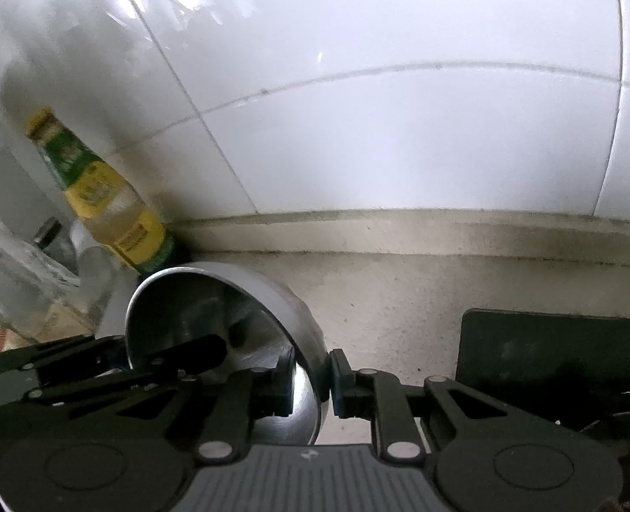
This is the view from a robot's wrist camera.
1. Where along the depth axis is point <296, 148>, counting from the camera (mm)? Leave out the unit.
250
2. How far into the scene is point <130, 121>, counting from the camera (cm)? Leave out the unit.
26.6
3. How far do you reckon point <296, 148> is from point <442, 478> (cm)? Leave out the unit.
24.5
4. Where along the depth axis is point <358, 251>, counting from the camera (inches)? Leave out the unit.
11.9
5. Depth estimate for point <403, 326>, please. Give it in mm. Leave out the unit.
238
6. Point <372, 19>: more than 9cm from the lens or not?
yes
